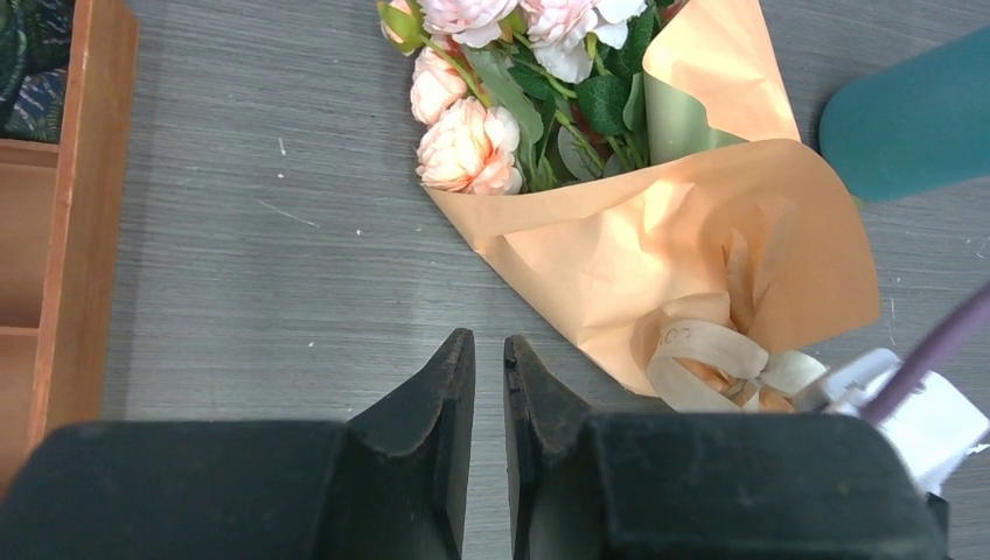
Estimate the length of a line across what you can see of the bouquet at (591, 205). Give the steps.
Actual span: about 20.0 cm
Opposite edges: (438, 205), (855, 205)
Span in the image = 855 - 438 = 417 px
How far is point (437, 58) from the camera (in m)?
0.278
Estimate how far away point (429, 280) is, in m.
0.318
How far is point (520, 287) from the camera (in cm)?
30.9
